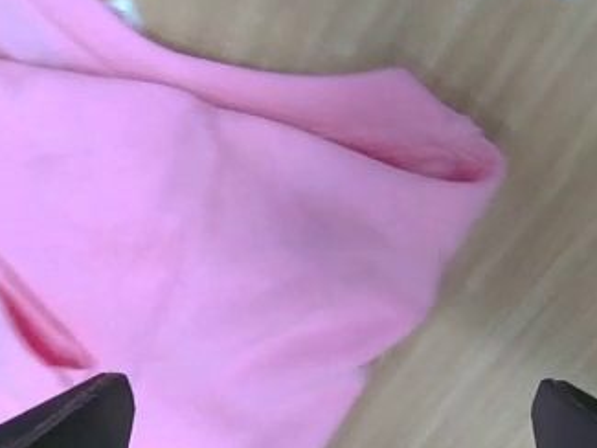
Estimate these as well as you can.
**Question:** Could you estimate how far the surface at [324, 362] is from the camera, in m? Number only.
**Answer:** 0.239

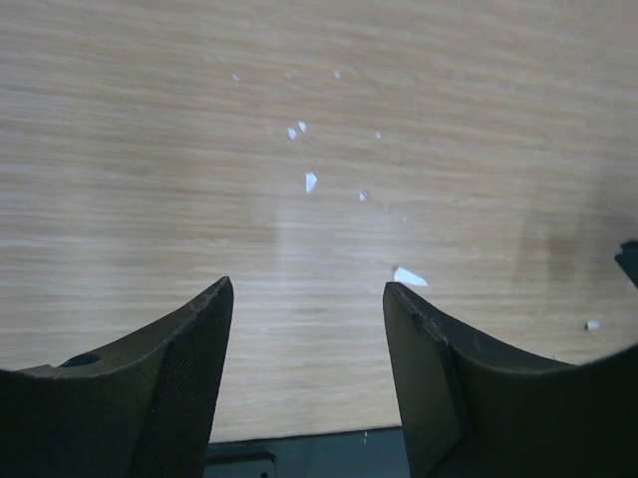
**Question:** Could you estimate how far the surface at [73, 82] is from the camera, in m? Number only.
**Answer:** 0.271

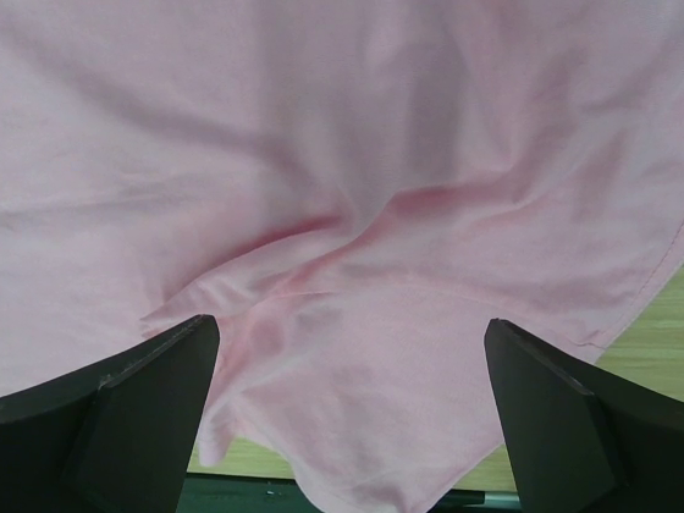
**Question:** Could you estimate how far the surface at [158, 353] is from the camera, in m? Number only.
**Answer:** 0.106

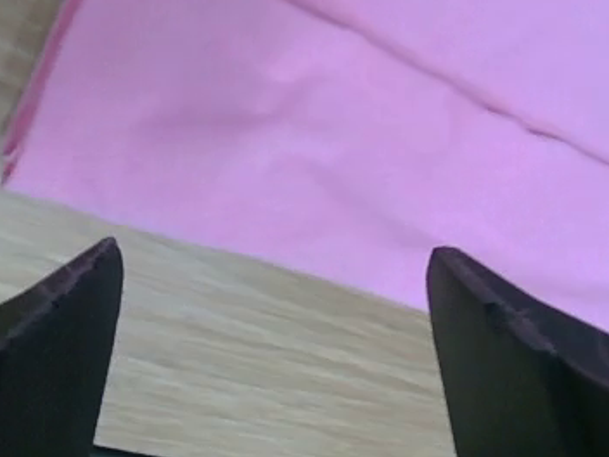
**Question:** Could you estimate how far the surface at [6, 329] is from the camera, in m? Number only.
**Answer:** 0.095

